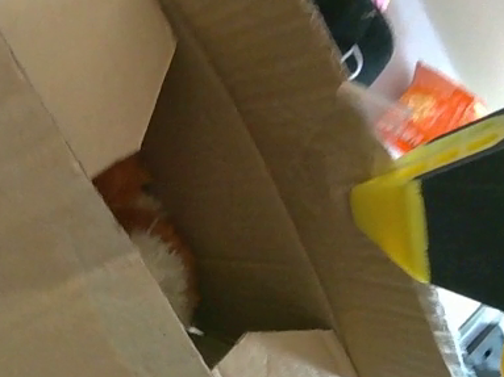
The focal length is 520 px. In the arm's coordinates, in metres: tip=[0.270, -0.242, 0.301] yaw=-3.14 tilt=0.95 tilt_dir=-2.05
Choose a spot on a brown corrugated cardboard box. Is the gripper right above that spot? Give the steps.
Brown corrugated cardboard box: pixel (248, 142)
Where the gripper would land: (100, 348)
Gap right in the image ≈ 0.059 m
Gap up in the image ≈ 0.083 m
Image right, in the arm's axes = (cos(yaw), sin(yaw)) = (cos(-3.14), sin(-3.14)) = (-1.000, -0.002)
Image up, in the arm's axes = (-sin(yaw), cos(yaw)) = (0.002, -1.000)
Move = gap right × image right + gap up × image up = 0.059 × (-1.000, -0.002) + 0.083 × (0.002, -1.000) = (-0.059, -0.083) m
Target = tip + move = (0.270, -0.242) + (-0.059, -0.083) = (0.211, -0.325) m
Distance to move = √((-0.059)² + (-0.083)²) = 0.102 m
Lined up (within 0.02 m)? 0.102 ≥ 0.02, so no
